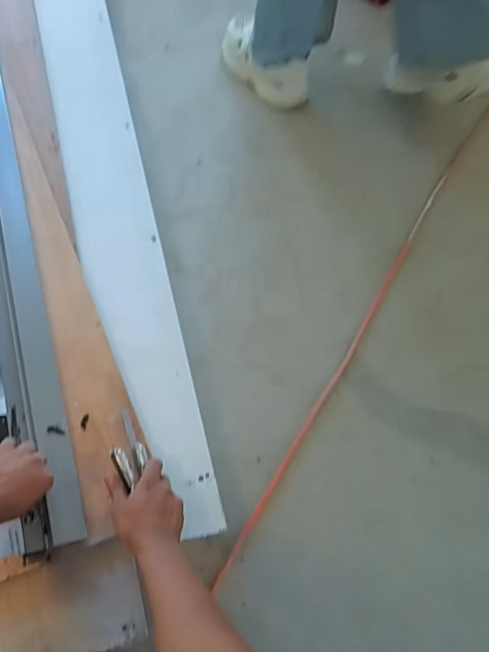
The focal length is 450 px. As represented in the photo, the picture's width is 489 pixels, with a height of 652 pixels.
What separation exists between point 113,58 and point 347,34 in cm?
60.3

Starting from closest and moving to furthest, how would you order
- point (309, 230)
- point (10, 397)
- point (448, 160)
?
point (10, 397), point (309, 230), point (448, 160)

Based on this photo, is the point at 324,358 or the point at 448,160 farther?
the point at 448,160

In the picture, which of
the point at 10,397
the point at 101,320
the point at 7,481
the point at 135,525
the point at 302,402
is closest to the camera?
the point at 7,481

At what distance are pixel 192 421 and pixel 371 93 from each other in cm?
90.0

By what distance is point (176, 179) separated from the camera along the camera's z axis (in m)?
0.999

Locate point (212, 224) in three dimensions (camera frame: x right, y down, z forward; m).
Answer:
(-0.077, -0.192, 0.947)

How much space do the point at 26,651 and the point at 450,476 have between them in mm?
695

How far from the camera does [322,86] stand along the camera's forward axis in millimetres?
1186

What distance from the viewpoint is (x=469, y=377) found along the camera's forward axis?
856mm

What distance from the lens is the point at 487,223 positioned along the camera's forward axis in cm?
96.3

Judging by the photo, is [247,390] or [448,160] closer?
[247,390]

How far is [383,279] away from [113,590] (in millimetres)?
716

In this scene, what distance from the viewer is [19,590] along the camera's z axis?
506mm

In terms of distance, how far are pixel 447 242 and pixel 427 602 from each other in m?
0.653

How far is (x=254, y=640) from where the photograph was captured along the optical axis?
615 mm

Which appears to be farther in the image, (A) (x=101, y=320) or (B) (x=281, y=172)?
(B) (x=281, y=172)

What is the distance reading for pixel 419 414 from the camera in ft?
2.598

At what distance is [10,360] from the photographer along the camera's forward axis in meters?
0.630

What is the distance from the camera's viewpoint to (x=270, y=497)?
71.0 centimetres

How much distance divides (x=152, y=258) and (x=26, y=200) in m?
0.253

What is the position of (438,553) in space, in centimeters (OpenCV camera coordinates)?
(30.4, 37.4, 73.0)

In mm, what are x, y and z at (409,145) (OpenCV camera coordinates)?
(330, -361, 1087)
